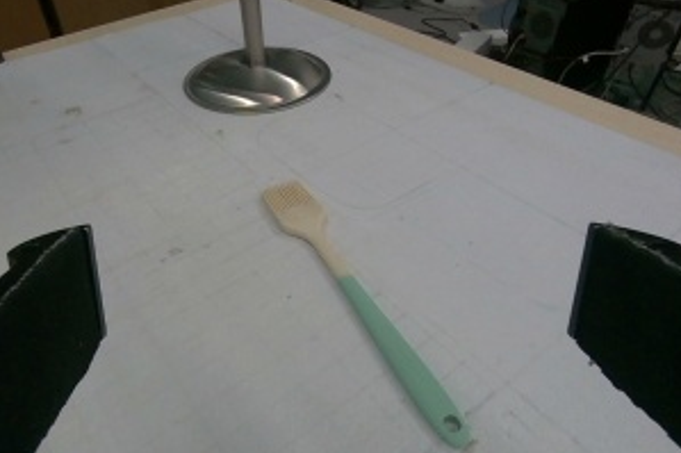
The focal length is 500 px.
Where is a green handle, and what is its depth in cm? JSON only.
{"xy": [429, 394], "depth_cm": 22.9}
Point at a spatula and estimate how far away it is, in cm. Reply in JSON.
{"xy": [297, 210], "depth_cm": 33.2}
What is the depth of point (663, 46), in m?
1.423
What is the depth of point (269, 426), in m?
0.227
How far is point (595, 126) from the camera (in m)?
0.400
